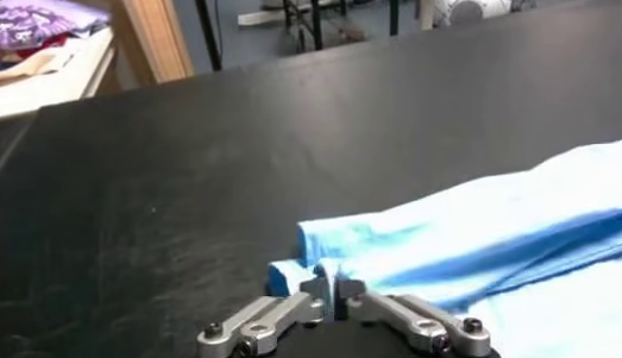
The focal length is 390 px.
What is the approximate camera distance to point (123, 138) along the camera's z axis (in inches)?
18.64

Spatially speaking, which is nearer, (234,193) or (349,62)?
(234,193)

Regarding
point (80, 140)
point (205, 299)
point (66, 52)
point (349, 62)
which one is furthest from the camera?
point (66, 52)

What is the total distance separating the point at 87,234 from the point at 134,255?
6.0 centimetres

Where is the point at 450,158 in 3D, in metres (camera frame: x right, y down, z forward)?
(0.134, -0.019, 0.375)

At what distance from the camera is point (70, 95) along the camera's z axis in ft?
2.066

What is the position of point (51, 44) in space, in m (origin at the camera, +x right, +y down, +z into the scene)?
(-0.471, -0.244, 0.721)

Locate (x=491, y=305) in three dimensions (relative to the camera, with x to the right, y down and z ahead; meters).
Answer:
(0.120, 0.083, 0.253)

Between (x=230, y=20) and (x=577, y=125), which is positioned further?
(x=230, y=20)

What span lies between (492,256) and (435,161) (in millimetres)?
137

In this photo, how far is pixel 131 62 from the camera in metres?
1.026

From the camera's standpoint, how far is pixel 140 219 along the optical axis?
35.5 centimetres

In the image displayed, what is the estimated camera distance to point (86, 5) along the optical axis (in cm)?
90.0

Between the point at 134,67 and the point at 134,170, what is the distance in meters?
0.723

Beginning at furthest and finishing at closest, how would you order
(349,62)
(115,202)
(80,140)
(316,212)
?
(349,62) → (80,140) → (115,202) → (316,212)

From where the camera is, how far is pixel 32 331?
10.71 inches

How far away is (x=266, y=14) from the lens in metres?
3.648

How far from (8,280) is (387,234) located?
0.304m

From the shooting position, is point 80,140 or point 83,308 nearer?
point 83,308

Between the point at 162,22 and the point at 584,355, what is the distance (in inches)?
74.50

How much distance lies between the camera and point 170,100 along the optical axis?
1.778 feet

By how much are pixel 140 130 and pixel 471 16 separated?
2.774m

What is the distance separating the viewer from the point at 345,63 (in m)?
0.574
